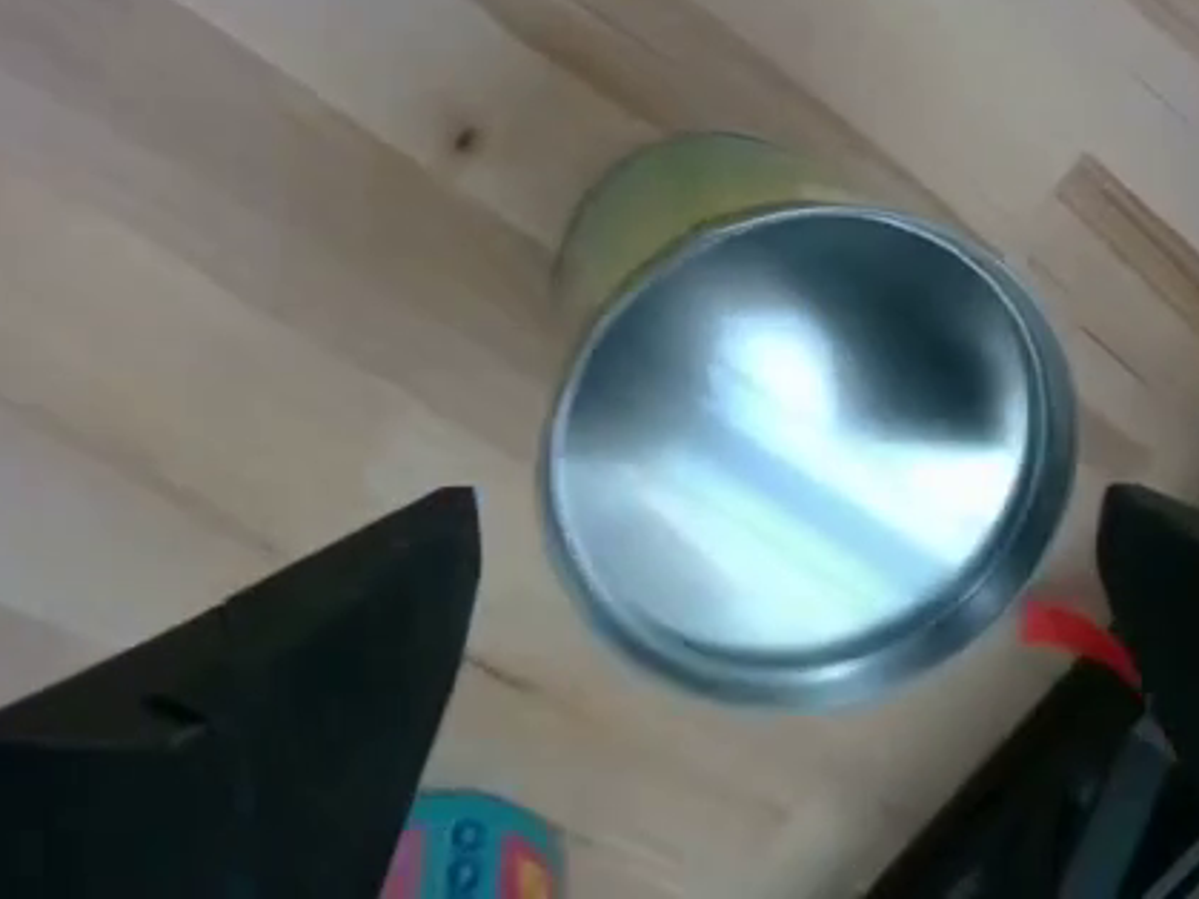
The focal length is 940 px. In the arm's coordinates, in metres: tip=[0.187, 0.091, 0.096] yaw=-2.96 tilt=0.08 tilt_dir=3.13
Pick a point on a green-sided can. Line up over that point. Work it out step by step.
Green-sided can: at (802, 456)
Spot straight below the gripper: (798, 480)
Error right in the image ~ 0.000 m
Error up in the image ~ 0.003 m
Image right, in the arm's axes = (cos(yaw), sin(yaw)) = (cos(-2.96), sin(-2.96)) = (-0.984, -0.181)
Image up, in the arm's axes = (-sin(yaw), cos(yaw)) = (0.181, -0.984)
Move = error right * image right + error up * image up = 0.000 * (-0.984, -0.181) + 0.003 * (0.181, -0.984) = (0.001, -0.003) m
Target = tip + move = (0.187, 0.091) + (0.001, -0.003) = (0.188, 0.088) m
Distance to move = sqrt(0.001**2 + (-0.003)**2) = 0.003 m
Lined up already (within 0.02 m)? 0.003 < 0.02, so yes
